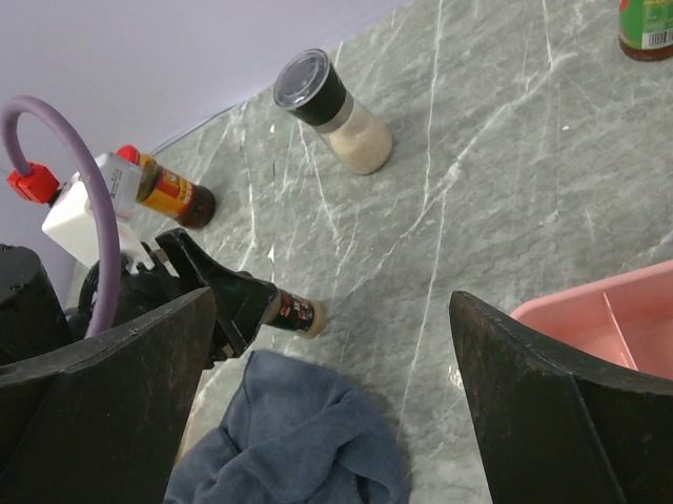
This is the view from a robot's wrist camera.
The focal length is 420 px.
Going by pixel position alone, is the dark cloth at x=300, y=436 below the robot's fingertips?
Yes.
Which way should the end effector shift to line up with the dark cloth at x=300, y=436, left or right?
From what I can see, left.
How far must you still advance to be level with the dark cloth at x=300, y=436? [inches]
Roughly 1.0 inches ahead of the tips.
